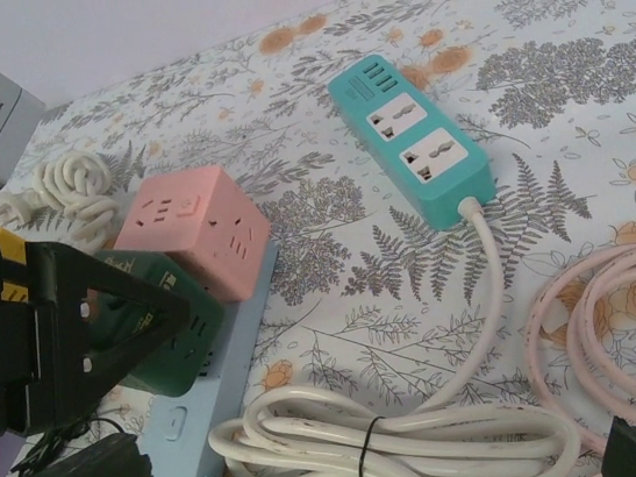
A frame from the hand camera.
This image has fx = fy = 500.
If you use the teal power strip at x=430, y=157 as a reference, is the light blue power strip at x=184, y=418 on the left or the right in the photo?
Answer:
left
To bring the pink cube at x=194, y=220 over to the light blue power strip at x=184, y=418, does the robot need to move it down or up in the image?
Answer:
down
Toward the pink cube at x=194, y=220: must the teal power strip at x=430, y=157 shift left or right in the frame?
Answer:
left
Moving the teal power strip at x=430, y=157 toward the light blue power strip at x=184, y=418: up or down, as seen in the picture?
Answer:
down
